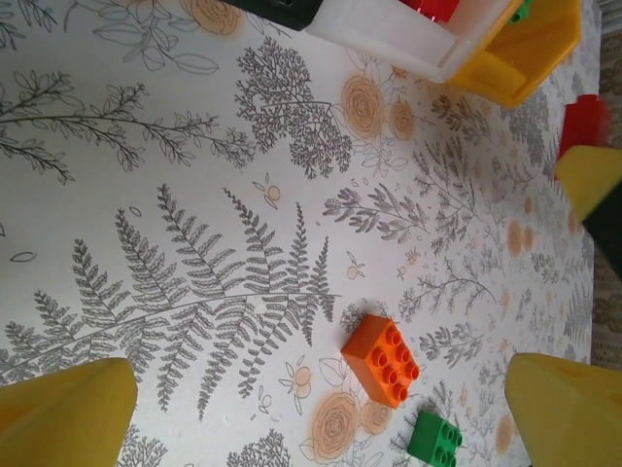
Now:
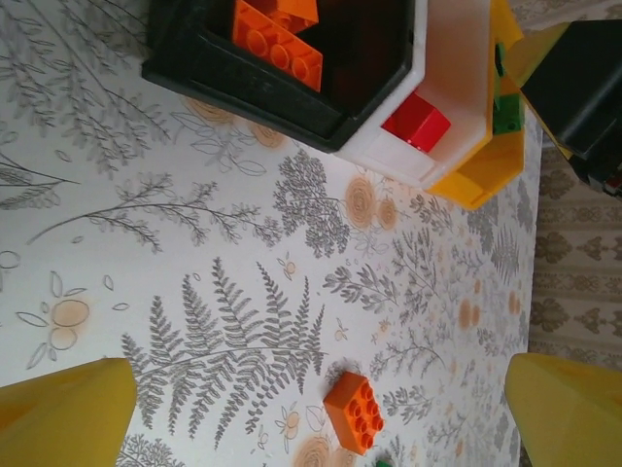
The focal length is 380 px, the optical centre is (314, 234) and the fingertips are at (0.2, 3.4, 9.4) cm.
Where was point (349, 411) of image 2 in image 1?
[372, 361]
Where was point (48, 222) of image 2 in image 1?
out of view
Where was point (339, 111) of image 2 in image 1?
out of view
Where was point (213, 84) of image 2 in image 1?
out of view
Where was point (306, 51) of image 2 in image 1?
out of view
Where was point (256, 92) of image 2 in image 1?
out of view
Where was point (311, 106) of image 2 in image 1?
out of view
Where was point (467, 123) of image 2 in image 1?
out of view
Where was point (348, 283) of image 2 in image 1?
[358, 209]
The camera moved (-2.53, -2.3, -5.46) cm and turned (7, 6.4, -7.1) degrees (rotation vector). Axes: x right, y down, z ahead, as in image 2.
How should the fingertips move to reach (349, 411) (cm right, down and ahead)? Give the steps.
Match in image 1: (372, 361)
Lens distortion: small
Corrected for the turn = (372, 361) rotated by (-7, -6.4, 7.1) degrees = (311, 418)
Disparity in x = 311 − 349 = -38 px
Pixels from centre = 311 − 314 = -3 px
Depth = (focal length × move right − pixels from centre × move ahead) / disparity = (380 × (-2.53) − (-3) × (-5.46)) / (-38) = (-961.4 − 16.38) / (-38) = -977.78 / (-38) = 25.7 cm
Right of the camera = (x − centre x) × depth / focal length = (349 − 314) × 25.7 / 380 = 2.4 cm
Down from the camera = (y − centre y) × depth / focal length = (411 − 234) × 25.7 / 380 = 12.0 cm
From the fingertips = (right, down, depth) − fingertips = (2.4, 12.0, 25.7) − (0.2, 3.4, 9.4) = (2.2, 8.6, 16.3) cm
Is that point where the fingertips would close? no
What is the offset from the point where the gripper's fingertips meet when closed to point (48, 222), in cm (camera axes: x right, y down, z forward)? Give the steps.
Match in image 1: out of view, so can't triangulate
Depth ≈ 14.6 cm
Right of the camera ≈ -10.4 cm
Down from the camera ≈ -0.5 cm
From the fingertips = (right, down, depth) − fingertips = (-10.4, -0.5, 14.6) − (0.2, 3.4, 9.4) = (-10.6, -3.9, 5.2) cm
Is that point where the fingertips would close? no
